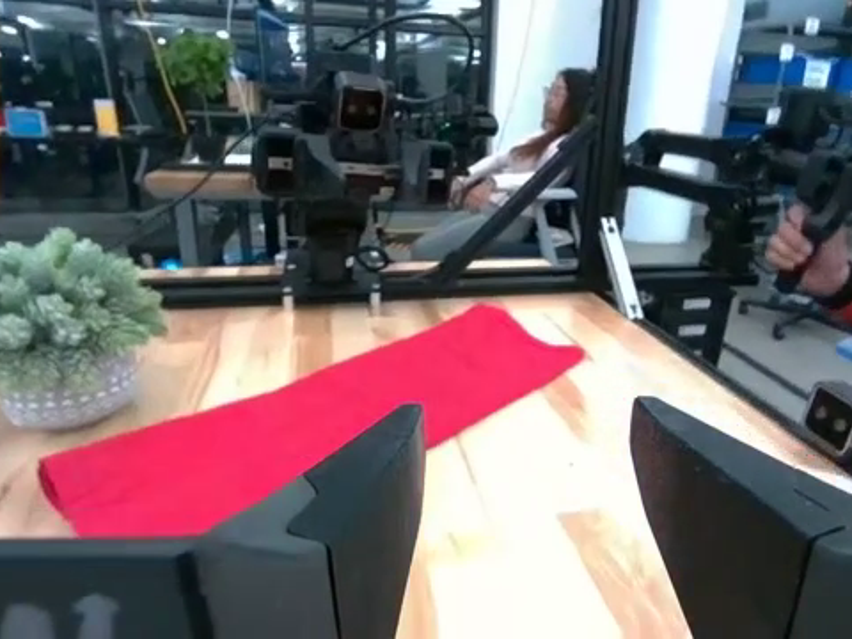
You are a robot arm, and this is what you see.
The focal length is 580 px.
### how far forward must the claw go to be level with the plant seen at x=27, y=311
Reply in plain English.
The forward distance from the fingertips along the gripper's pointing direction to the plant seen at x=27, y=311 is 10.4 inches.

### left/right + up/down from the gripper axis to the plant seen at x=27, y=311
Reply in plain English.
The alignment correction needed for the plant seen at x=27, y=311 in the gripper frame is 12.2 inches to the left and 2.6 inches down.

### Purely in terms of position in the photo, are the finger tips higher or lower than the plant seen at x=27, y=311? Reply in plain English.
The finger tips are lower in the photo.

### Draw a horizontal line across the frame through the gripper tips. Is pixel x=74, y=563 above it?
No.

